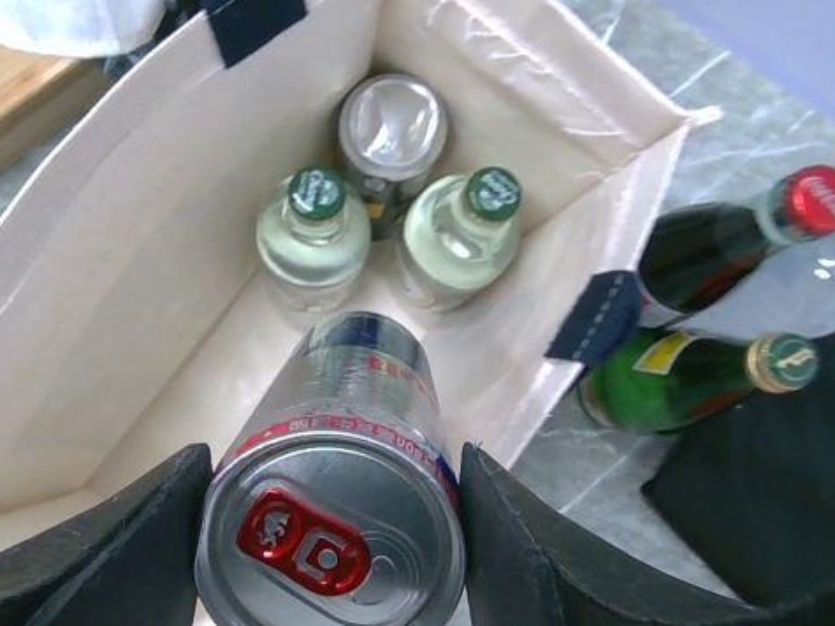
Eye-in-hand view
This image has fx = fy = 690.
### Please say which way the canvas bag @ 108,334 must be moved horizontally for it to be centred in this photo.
right

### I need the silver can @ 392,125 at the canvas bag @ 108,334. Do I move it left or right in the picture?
left

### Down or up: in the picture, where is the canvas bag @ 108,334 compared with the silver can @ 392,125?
down

